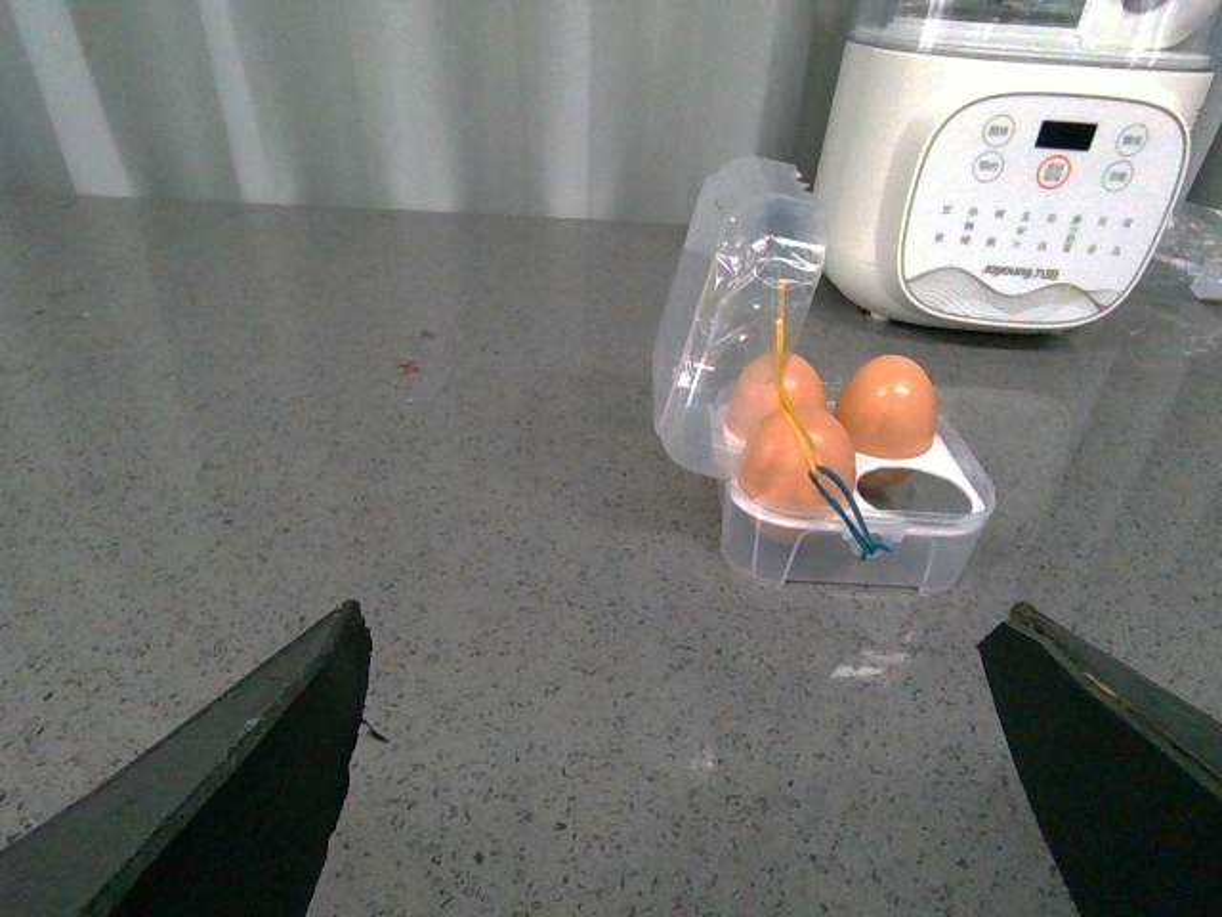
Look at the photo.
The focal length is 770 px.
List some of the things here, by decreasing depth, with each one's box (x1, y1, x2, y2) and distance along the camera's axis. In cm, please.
- white kitchen appliance: [815, 0, 1222, 332]; 42.3 cm
- brown egg: [834, 355, 938, 491]; 29.7 cm
- brown egg: [737, 405, 855, 514]; 26.4 cm
- clear plastic egg carton: [714, 415, 995, 594]; 26.3 cm

